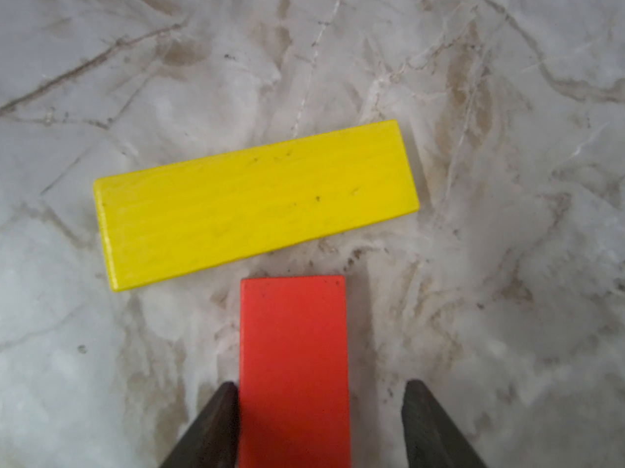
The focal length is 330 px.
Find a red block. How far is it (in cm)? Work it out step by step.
Position in the image: (295, 381)
Edge pixels: (239, 394), (348, 391)
Size in pixels = sqrt((348 - 239)**2 + (394 - 391)**2) = 109 px
Real size ~ 2.8 cm
Distance from the camera = focal length * real size / size in pixels = 330 * 2.8 / 109 = 8.5 cm
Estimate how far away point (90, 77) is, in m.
0.104
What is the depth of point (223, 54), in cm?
11.3
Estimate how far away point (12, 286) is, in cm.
9.3
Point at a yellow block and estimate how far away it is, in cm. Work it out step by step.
Position in the image: (196, 215)
Edge pixels: (102, 236), (409, 168)
Size in pixels = sqrt((409 - 102)**2 + (236 - 168)**2) = 314 px
Real size ~ 8.8 cm
Distance from the camera = focal length * real size / size in pixels = 330 * 8.8 / 314 = 9.2 cm
